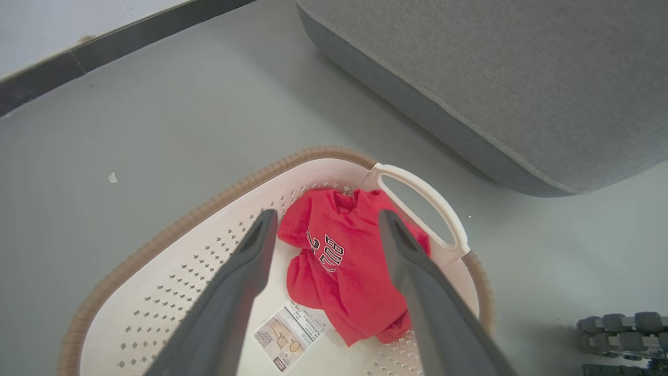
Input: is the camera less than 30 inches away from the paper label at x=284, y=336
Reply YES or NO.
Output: YES
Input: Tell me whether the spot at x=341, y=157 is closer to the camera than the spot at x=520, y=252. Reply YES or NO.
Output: YES
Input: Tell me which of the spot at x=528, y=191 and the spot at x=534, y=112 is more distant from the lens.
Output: spot at x=528, y=191
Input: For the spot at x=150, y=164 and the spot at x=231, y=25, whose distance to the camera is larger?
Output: spot at x=231, y=25
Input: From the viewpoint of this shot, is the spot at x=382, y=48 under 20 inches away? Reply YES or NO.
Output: YES
